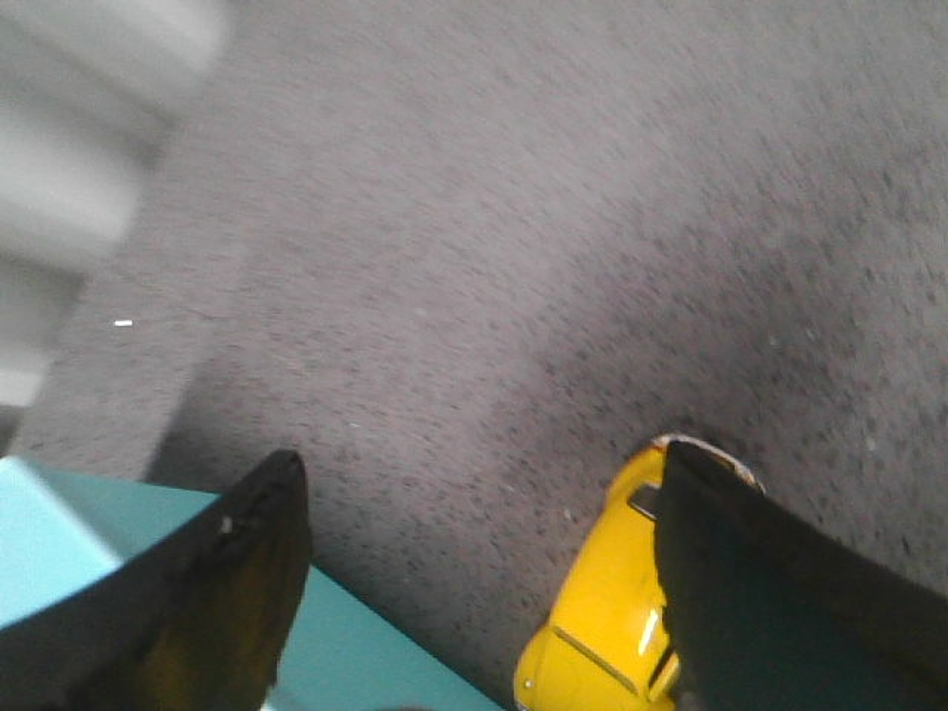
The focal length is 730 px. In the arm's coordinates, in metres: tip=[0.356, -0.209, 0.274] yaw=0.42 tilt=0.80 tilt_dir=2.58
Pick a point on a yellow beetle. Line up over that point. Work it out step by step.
Yellow beetle: pixel (600, 652)
Going straight down, the gripper lands at: (684, 541)
Gap right in the picture ≈ -0.016 m
Gap up in the picture ≈ -0.031 m
Picture right, in the arm's axes = (cos(yaw), sin(yaw)) = (cos(0.42), sin(0.42)) = (0.913, 0.408)
Picture up, in the arm's axes = (-sin(yaw), cos(yaw)) = (-0.408, 0.913)
Move = gap right · picture right + gap up · picture up = -0.016 · (0.913, 0.408) + (-0.031) · (-0.408, 0.913) = (-0.002, -0.035) m
Goal = tip + move = (0.356, -0.209) + (-0.002, -0.035) = (0.354, -0.244) m
Length of the move = √((-0.002)² + (-0.035)²) = 0.035 m
Already lined up (within 0.02 m)? 0.035 ≥ 0.02, so no
